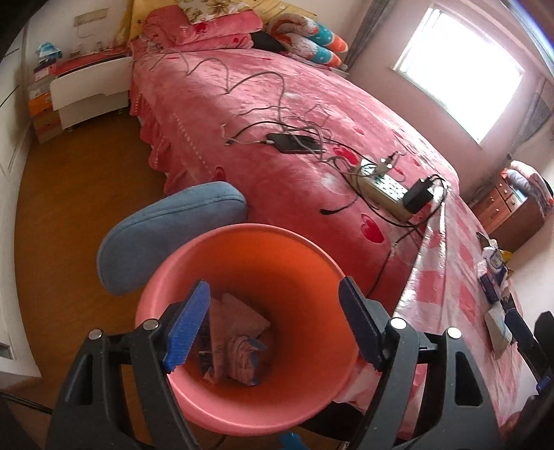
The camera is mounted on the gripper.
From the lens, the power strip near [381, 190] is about 39.6 centimeters away.
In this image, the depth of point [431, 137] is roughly 191.8 centimeters.
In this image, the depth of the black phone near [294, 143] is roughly 43.3 centimeters.
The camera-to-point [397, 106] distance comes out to 204.7 centimeters.
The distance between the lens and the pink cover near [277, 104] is 56.3 centimeters.
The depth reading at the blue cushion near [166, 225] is 24.4 centimeters.
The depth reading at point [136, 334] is 6.1 centimeters.
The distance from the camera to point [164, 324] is 7.3 centimeters.
